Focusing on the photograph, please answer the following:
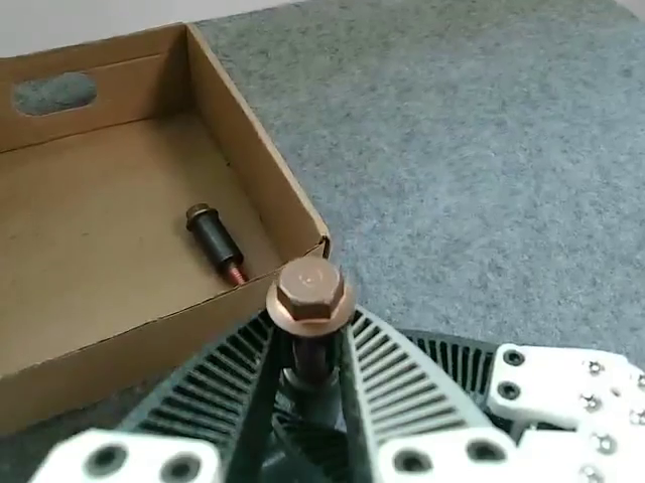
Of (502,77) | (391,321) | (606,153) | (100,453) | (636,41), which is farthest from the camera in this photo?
(636,41)

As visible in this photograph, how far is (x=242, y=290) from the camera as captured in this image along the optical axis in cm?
20.3

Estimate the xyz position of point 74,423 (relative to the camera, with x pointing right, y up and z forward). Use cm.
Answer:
(-11.8, -8.7, 21.7)

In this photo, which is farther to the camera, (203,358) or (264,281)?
(264,281)

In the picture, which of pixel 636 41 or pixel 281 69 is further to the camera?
pixel 636 41

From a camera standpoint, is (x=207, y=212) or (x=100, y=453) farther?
(x=207, y=212)

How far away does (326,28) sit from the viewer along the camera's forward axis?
1.402 ft

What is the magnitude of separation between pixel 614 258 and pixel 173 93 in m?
0.330

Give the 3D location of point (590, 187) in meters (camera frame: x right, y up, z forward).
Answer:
(0.206, 0.041, 0.351)

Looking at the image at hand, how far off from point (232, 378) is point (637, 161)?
406 millimetres

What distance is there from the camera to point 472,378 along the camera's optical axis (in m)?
0.140

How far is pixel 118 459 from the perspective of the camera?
0.072 m

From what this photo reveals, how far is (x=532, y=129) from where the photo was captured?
382 millimetres

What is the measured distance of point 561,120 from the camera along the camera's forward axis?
39.3cm

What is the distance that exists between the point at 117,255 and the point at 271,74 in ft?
0.656

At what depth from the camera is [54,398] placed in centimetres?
20.3

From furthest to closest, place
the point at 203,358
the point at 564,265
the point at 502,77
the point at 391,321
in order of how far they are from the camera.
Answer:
the point at 502,77 → the point at 564,265 → the point at 391,321 → the point at 203,358

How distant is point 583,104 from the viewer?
1.344 ft

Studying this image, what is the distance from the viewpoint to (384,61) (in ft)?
1.341

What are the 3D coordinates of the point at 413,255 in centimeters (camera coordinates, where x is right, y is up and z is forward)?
(6.0, -0.9, 29.5)

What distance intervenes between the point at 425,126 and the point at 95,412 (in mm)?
299

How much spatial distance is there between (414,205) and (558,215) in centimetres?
10.7
